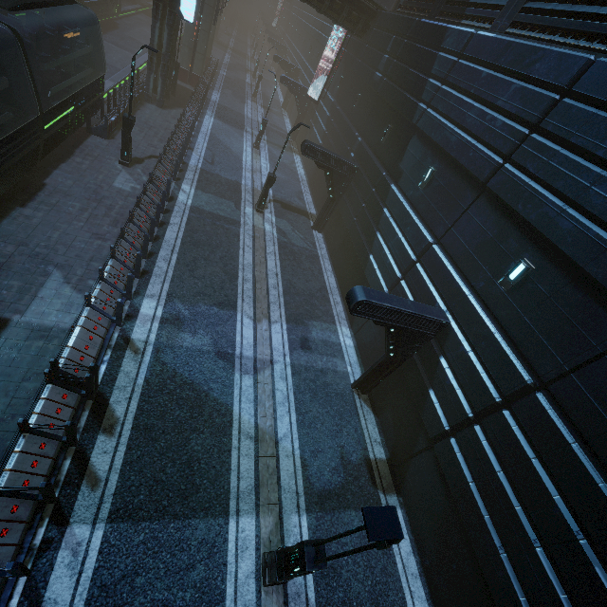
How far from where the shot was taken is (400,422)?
11.1 meters

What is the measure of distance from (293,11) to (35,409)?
73330 mm

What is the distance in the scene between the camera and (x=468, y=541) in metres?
8.10

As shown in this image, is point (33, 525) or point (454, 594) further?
point (454, 594)

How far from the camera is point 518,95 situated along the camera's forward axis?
9.44 metres

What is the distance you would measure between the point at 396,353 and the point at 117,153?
59.3 feet

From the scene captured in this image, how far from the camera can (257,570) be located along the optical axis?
24.5 ft

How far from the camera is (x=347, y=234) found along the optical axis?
1803 cm

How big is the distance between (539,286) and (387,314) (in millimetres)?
3884

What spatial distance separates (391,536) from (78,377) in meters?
7.72

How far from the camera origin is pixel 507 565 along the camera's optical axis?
702 centimetres

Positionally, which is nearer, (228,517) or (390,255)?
(228,517)

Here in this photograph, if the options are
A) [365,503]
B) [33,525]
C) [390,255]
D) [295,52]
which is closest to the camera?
[33,525]

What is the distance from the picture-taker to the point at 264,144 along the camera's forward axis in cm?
2834

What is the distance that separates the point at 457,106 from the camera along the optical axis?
11.7 m

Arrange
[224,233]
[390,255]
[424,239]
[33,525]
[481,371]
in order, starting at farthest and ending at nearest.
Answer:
[224,233] > [390,255] > [424,239] > [481,371] > [33,525]

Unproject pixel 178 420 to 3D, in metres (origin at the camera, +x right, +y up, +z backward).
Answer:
(-3.68, -3.45, -8.95)

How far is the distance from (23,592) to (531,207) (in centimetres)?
1431

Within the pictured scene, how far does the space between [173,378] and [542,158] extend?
494 inches

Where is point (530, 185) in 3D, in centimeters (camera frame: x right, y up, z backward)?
(633, 329, -846)

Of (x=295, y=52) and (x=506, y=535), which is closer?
(x=506, y=535)

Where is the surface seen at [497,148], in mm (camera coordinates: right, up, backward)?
(6196, 4954, -9695)

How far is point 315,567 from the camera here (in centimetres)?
586
